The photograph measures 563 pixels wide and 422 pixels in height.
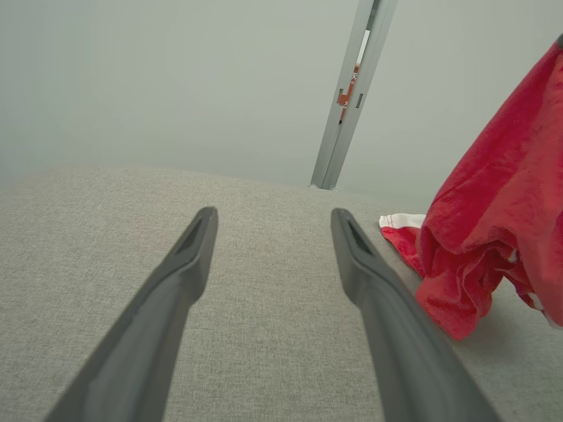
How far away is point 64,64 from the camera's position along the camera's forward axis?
60.3 cm

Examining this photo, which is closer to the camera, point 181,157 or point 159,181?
point 159,181

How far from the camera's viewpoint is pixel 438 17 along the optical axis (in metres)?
0.624

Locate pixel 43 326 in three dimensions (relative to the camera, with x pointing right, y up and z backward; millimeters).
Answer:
(-170, -83, -192)

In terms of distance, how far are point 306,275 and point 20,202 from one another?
1.100 feet

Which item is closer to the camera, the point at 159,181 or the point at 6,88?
the point at 159,181

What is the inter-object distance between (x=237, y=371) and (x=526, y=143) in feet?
0.804

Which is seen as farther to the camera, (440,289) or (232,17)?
(232,17)

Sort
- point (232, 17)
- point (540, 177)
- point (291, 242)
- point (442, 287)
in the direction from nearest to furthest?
point (540, 177), point (442, 287), point (291, 242), point (232, 17)

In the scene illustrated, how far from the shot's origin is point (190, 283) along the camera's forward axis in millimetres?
80

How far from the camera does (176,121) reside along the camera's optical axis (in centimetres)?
69.2

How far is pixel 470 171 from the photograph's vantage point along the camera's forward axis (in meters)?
0.217

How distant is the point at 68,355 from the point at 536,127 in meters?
0.337

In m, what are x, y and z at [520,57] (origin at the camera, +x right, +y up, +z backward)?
(0.571, 0.367, -0.680)

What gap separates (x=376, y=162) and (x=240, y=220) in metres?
0.563

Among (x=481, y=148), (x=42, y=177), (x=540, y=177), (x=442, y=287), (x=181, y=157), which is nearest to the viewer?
(x=540, y=177)

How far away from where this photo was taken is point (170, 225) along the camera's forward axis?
1.027 ft

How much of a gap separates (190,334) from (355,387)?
0.125 metres

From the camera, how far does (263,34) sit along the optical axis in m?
0.614

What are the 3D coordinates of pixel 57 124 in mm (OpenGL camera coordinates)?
(-562, 217, -668)

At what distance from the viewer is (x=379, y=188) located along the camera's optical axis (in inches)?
33.01

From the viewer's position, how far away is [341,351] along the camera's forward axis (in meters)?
0.228

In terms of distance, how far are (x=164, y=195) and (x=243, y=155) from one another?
41.2cm
